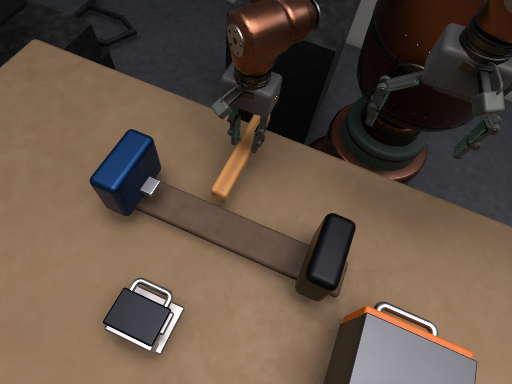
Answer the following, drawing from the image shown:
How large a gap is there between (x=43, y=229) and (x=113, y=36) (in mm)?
1778

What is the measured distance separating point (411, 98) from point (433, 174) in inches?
43.58

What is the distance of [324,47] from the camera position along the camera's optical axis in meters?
1.291

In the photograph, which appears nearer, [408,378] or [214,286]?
[408,378]

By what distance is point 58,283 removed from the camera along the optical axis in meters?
0.662

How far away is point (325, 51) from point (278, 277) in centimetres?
94.9

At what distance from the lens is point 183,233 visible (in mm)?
731

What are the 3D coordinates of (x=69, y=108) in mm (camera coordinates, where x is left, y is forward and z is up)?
(464, 858, 208)

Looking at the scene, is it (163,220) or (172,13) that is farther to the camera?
(172,13)

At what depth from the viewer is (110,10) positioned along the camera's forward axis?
220.7 cm

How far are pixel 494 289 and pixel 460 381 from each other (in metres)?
0.308

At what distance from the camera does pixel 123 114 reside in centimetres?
86.4

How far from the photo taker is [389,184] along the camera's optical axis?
2.741ft

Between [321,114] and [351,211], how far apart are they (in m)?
1.265

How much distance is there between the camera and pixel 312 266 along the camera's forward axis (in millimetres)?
580

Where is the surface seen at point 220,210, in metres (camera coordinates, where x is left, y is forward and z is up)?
(0.076, 0.741, -0.040)

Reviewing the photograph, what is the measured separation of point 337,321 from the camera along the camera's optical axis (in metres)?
0.674

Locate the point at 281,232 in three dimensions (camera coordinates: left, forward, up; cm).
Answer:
(-5.6, 75.2, -8.8)

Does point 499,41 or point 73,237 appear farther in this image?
point 73,237

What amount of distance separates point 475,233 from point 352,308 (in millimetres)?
356

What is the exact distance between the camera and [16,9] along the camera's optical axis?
129.2 centimetres

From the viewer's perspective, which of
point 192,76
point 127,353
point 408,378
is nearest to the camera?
point 408,378

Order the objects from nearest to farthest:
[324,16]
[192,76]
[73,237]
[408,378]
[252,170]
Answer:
[408,378], [73,237], [252,170], [324,16], [192,76]
